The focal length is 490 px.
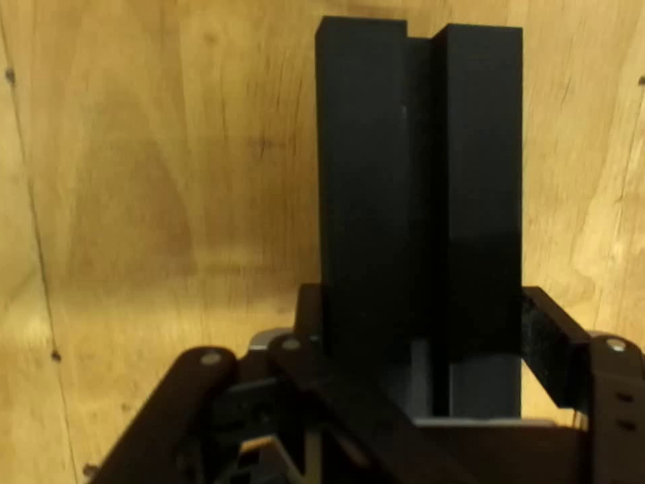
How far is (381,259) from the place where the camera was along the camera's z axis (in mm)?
143

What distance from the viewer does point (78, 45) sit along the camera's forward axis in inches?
8.77

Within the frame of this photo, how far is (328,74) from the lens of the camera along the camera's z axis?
0.444 feet

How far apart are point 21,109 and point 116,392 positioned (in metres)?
0.153

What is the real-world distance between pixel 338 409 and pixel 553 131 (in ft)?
0.713

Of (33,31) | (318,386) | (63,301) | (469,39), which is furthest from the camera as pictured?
(63,301)

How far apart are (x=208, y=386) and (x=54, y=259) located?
0.603 feet

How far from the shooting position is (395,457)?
3.03 inches

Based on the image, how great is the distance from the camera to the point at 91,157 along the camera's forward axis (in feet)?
0.778

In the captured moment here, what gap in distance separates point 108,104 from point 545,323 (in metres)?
0.206

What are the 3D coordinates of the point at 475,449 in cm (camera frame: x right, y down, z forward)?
(2.8, 3.8, 8.9)

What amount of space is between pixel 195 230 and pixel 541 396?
230 millimetres

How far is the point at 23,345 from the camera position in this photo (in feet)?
0.860

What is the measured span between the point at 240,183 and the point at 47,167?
0.296 ft

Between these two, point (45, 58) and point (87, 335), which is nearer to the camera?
point (45, 58)

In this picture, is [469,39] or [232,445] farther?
[469,39]

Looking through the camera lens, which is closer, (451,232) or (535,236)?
(451,232)

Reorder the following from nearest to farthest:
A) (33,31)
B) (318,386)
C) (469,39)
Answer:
(318,386), (469,39), (33,31)

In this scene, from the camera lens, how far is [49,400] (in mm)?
273

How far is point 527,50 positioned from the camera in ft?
0.787

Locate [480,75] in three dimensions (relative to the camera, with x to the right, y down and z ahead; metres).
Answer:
(0.045, -0.048, 0.141)

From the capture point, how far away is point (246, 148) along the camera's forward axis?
0.795 feet

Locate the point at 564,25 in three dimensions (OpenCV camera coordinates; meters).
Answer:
(0.117, -0.105, 0.238)
